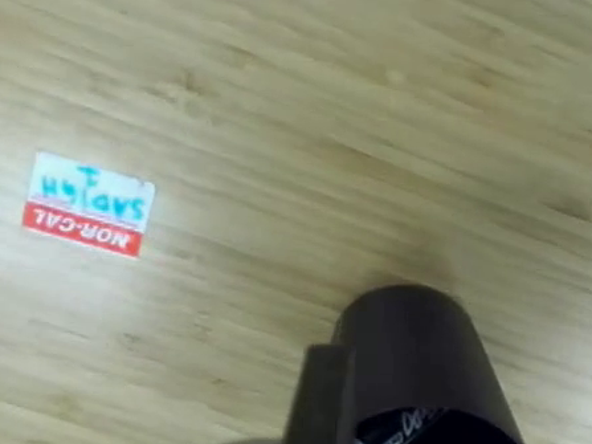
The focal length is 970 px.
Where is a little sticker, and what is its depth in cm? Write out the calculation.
Position in the image: (90, 203)
Endpoints: (30, 189), (146, 220)
Size in the image = sqrt((146 - 30)**2 + (220 - 189)**2) = 120 px
Physical size ~ 5.0 cm
Distance from the camera = focal length * physical size / size in the image = 970 * 5.0 / 120 = 40.4 cm
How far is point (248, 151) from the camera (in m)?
0.418
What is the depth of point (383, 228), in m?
0.437
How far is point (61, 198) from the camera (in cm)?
42.0
